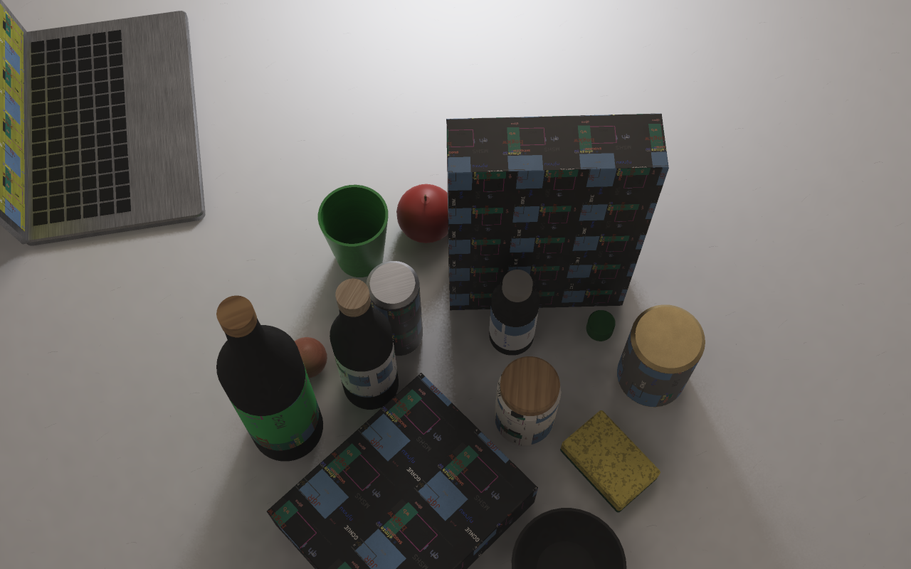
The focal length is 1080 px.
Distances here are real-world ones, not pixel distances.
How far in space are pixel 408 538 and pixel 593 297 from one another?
33.7 centimetres

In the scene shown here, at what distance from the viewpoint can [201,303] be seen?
1.21 m

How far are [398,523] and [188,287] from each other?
0.38 meters

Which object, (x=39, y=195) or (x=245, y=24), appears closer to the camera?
(x=39, y=195)

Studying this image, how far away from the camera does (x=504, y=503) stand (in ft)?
3.45

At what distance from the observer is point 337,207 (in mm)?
1180

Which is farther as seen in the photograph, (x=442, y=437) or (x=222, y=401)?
(x=222, y=401)

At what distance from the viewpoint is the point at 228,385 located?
3.156 feet

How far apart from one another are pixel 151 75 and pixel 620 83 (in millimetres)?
576

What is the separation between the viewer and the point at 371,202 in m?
1.18

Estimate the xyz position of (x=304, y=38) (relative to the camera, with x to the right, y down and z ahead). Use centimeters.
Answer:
(-19.1, -31.1, 136.7)

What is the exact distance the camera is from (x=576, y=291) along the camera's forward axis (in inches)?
46.06

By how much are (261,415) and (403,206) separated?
0.32 m

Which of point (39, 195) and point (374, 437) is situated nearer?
point (374, 437)

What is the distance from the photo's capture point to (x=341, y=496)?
105.5 centimetres

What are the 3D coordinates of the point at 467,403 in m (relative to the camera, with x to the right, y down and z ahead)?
(0.013, 0.128, 1.160)

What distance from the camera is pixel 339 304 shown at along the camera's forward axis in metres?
0.96
